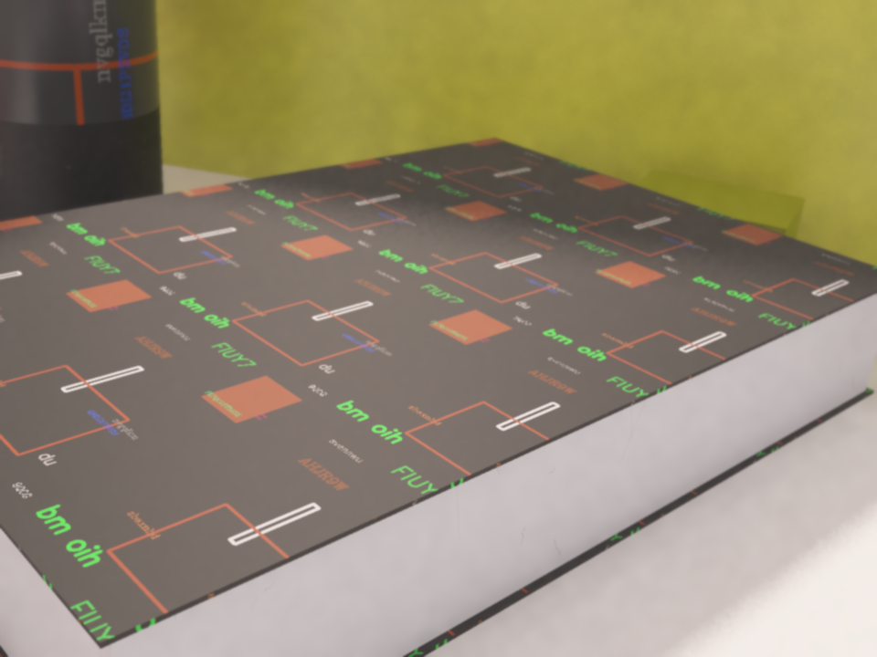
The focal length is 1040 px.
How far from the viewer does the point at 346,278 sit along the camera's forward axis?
23.5 cm

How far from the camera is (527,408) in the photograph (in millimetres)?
187

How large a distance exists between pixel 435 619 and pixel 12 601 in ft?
0.221

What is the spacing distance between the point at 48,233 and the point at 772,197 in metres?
0.221

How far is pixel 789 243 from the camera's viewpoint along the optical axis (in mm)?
281

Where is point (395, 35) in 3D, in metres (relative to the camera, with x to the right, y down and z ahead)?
(-0.015, -0.104, 0.370)

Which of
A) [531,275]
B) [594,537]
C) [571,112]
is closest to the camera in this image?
[594,537]

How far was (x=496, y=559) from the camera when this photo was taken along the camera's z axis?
0.183 metres

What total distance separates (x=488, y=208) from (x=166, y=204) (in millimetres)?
86

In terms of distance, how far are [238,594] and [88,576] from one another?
0.020 meters

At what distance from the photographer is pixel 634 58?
1.154 ft

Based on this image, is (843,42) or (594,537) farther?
(843,42)

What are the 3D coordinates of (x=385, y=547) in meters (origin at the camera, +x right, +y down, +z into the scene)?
(-0.008, 0.034, 0.160)

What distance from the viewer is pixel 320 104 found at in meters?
0.388

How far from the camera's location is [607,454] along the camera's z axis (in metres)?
0.197

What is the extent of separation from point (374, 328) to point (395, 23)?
190 millimetres

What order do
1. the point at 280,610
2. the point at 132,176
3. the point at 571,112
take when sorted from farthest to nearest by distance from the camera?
1. the point at 571,112
2. the point at 132,176
3. the point at 280,610

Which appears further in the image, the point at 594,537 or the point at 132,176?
the point at 132,176

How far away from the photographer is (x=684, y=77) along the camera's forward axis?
0.350m

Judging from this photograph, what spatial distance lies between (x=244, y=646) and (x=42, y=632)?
0.099ft

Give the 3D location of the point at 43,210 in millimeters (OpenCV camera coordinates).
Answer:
(-122, -36, 321)

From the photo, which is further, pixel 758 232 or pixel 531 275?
pixel 758 232

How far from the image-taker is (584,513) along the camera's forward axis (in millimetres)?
199
